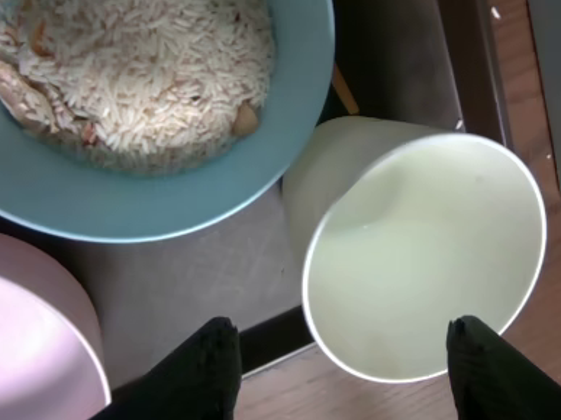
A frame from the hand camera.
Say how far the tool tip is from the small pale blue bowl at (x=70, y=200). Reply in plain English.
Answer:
roughly 0.098 m
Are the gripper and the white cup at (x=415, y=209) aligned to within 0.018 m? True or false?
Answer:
false
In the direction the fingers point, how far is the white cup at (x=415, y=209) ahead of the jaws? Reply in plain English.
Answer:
0.089 m.
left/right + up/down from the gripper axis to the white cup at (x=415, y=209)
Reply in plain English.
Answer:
It's 0.030 m right and 0.021 m down in the gripper's frame.
